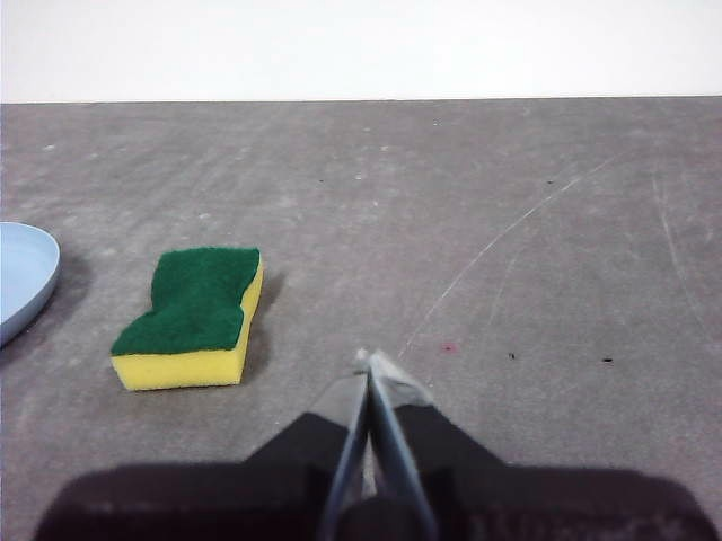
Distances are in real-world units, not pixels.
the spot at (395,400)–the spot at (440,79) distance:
703 mm.
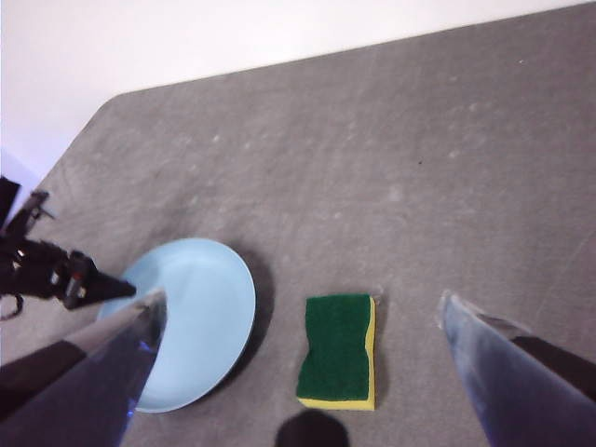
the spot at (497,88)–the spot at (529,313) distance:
314 mm.
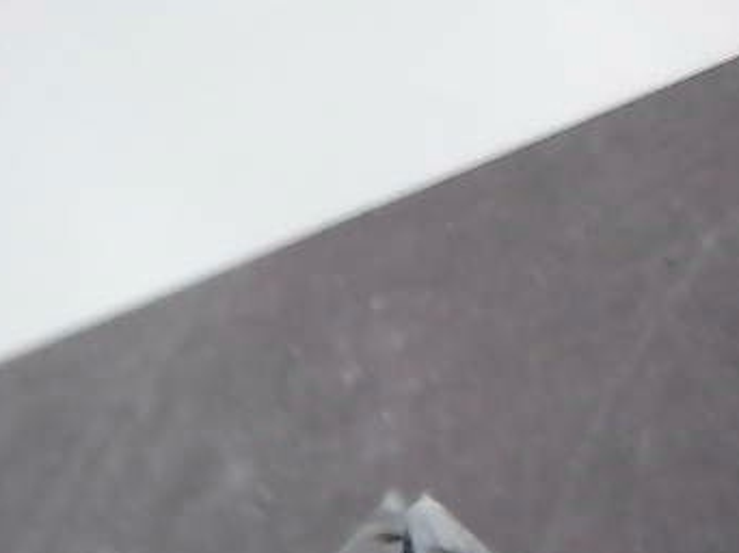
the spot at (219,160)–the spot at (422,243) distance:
203 mm.
